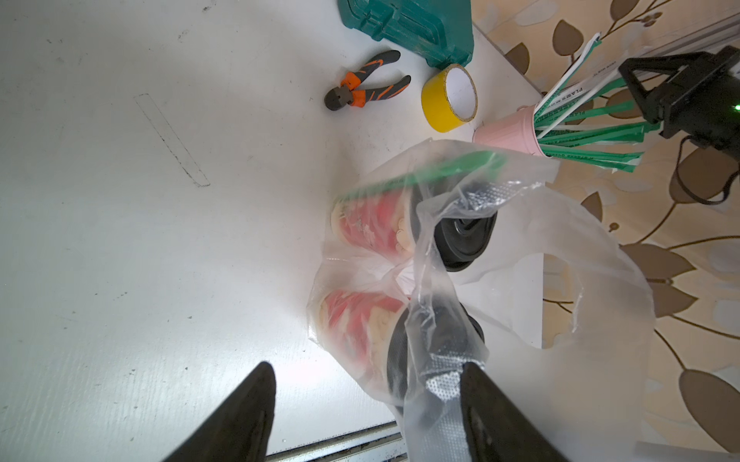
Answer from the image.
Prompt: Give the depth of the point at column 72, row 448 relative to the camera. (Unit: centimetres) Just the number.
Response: 20.2

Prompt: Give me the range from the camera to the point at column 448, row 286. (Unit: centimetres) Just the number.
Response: 13.6

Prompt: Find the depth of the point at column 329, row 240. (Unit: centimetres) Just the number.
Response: 33.1

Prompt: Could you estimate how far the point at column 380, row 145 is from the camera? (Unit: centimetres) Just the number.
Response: 38.6

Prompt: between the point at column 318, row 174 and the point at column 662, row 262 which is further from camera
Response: point at column 662, row 262

